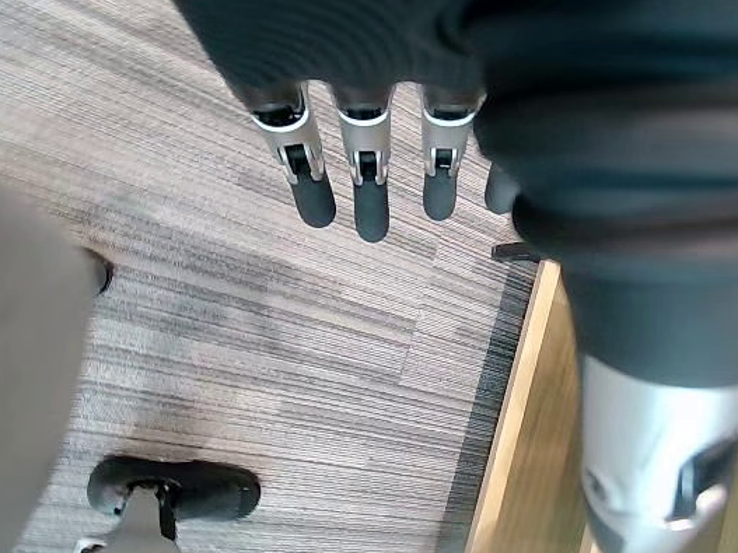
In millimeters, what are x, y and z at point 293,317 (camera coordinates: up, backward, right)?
(-54, -572, -100)

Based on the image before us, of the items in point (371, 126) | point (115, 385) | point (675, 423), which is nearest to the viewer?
point (675, 423)

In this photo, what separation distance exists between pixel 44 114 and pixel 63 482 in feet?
1.332

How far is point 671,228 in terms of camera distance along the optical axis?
0.053 m

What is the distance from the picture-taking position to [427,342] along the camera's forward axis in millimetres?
645

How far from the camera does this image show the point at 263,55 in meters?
0.083

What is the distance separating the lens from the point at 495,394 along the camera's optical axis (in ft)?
2.269

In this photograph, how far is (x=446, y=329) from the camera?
2.154ft

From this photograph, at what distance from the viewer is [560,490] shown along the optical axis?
56.8 centimetres

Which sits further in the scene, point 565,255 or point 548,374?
point 548,374

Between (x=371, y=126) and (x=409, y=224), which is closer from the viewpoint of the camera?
(x=371, y=126)

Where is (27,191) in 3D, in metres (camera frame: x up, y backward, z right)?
(0.091, -0.483, -0.366)

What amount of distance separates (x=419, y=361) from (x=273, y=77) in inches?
22.99

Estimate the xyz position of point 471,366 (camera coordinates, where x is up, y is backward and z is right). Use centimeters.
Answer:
(-14.6, -67.3, 16.7)

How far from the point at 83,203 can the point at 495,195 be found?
50.0 cm

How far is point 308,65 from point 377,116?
4.7 centimetres

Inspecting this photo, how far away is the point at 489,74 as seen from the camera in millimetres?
63

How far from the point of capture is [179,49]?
52.7 cm

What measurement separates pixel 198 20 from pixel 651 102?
72 millimetres

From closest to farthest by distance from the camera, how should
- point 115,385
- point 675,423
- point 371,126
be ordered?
1. point 675,423
2. point 371,126
3. point 115,385

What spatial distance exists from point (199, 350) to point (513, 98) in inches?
21.22

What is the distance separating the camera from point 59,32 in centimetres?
49.2

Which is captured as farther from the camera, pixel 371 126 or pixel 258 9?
pixel 371 126
